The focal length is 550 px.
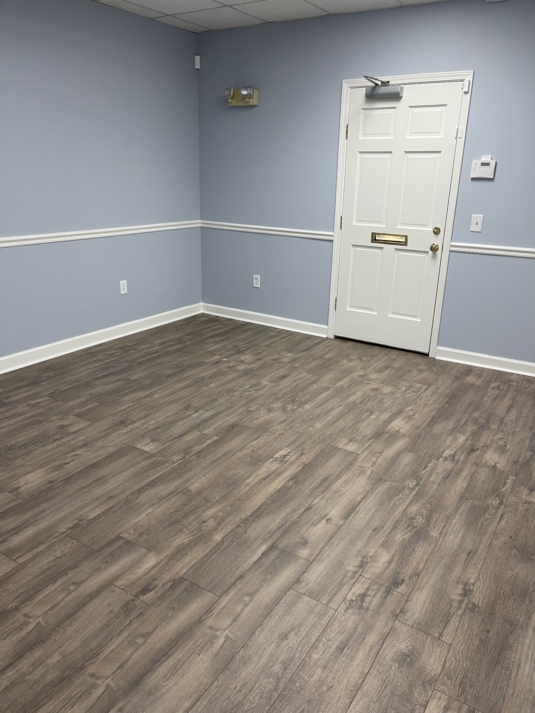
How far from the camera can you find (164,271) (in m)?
5.08

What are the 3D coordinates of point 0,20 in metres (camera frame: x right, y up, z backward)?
(-1.67, 2.10, -3.42)

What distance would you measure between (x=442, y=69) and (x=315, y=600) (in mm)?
3610

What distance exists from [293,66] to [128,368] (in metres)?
2.78

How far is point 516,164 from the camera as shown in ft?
12.3

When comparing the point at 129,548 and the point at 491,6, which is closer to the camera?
the point at 129,548

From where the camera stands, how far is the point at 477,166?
3.86m

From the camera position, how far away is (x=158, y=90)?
466 centimetres

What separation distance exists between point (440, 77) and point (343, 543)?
3300mm

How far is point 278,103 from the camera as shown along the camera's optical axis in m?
4.61

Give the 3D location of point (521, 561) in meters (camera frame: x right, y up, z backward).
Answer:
(0.98, -0.79, -2.12)

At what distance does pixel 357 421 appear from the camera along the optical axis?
10.7ft

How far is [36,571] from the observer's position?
6.52 feet

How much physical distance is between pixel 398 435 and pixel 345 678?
1656 mm

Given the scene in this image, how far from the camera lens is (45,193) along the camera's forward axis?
388 cm

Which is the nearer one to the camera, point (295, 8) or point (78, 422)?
point (78, 422)

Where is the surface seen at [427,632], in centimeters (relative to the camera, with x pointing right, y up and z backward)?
(52, -90, -177)

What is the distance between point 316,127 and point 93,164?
5.90ft

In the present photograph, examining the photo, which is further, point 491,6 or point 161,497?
point 491,6

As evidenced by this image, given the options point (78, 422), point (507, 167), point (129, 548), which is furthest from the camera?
point (507, 167)

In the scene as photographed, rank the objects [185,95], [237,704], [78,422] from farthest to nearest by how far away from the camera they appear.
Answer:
[185,95] → [78,422] → [237,704]

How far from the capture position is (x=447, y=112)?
389 cm

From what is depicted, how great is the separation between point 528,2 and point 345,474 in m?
3.20
